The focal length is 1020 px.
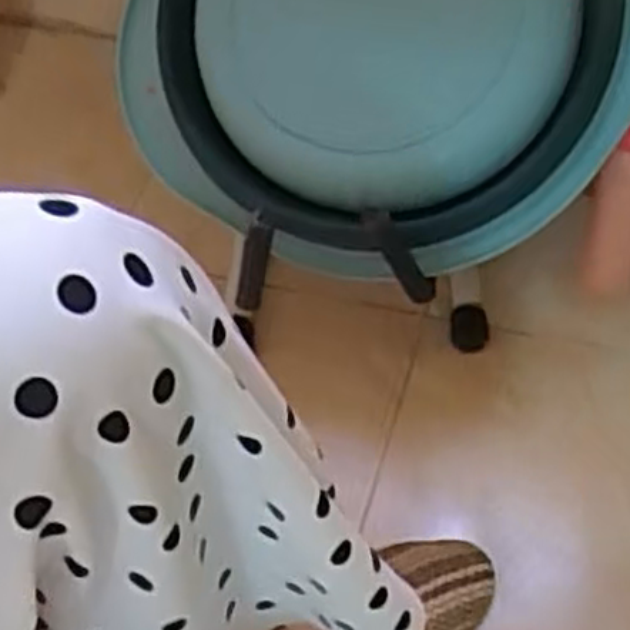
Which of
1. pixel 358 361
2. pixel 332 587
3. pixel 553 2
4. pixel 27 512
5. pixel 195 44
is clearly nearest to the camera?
pixel 27 512

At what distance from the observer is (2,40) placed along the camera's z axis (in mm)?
1098

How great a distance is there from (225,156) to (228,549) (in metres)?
0.37

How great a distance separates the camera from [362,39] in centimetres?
74.1

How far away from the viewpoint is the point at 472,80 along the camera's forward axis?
0.70m

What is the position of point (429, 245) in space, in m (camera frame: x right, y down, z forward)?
(0.081, -0.049, 0.715)

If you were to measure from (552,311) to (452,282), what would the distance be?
8.9 centimetres

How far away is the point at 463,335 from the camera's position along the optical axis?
84.5 cm

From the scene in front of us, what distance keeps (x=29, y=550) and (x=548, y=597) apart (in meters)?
0.49

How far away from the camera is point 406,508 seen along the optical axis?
2.547 ft

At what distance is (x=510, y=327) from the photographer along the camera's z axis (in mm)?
861

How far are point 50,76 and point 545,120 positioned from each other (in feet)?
1.97

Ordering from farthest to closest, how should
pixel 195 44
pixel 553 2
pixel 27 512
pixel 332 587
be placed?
pixel 195 44, pixel 553 2, pixel 332 587, pixel 27 512

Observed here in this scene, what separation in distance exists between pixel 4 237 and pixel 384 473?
1.720 ft

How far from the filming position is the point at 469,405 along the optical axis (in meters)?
0.82

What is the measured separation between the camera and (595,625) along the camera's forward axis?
703 millimetres

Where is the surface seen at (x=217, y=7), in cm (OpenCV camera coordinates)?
(-7.1, -22.7, 76.7)

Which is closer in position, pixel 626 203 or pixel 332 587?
pixel 332 587

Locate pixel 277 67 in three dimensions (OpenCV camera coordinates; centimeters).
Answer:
(-2.6, -18.0, 74.9)

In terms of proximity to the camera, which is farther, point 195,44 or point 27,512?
point 195,44

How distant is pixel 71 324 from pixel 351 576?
191mm

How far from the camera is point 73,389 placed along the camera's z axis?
306 millimetres
